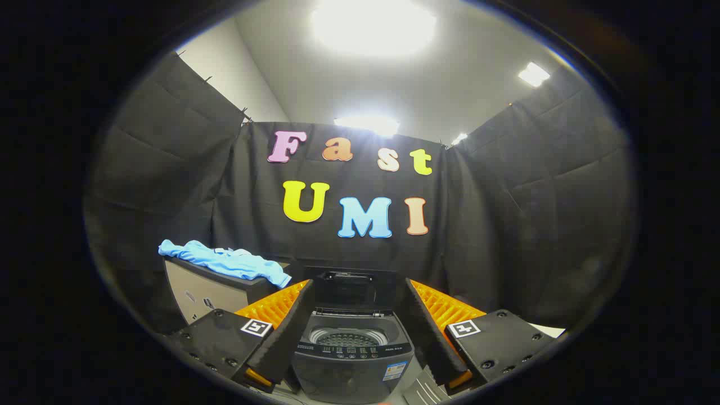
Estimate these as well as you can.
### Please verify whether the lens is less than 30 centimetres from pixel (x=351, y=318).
no

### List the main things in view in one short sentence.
There are colourful letters on black curtains, a dark washing machine with its lid up, a light-blue cloth on a box-like cabinet, ceiling lights and two orange-and-black gripper jaws.

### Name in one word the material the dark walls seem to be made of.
Fabric

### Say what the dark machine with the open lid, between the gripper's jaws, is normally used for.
It looks like a top-loading washing machine, which is used for washing clothes.

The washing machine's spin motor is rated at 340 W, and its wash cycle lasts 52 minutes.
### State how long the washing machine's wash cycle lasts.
The wash cycle lasts 52 minutes.

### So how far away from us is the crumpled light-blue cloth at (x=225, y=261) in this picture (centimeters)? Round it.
38 centimetres

